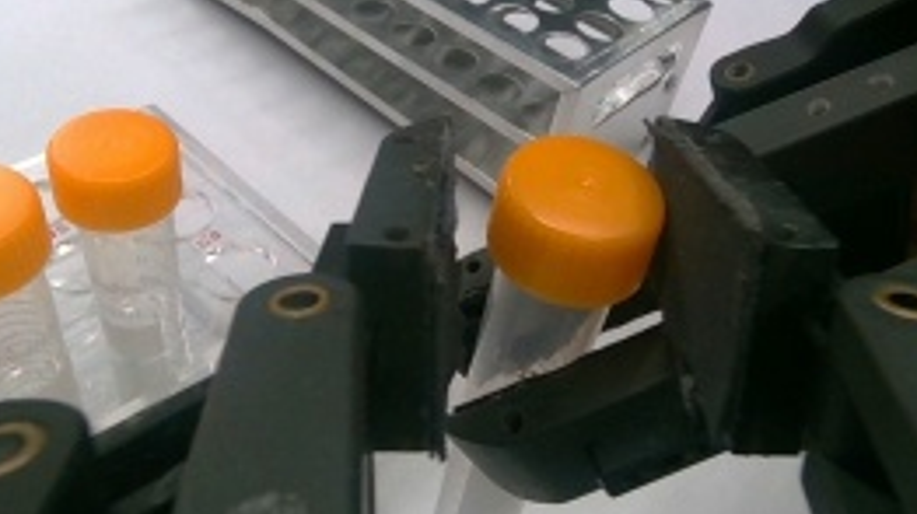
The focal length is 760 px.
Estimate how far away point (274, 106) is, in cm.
33.6
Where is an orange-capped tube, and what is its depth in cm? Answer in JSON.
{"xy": [575, 208], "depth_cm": 9.1}
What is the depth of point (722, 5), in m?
0.475
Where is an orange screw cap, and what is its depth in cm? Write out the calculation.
Position in the image: (113, 148)
Edges: (113, 110), (113, 229)
Size in the image = 229 - 110 = 119 px
True size: about 2.1 cm
Depth = focal length * true size / size in the image = 760 * 2.1 / 119 = 13.4 cm
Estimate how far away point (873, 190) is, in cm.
12.5
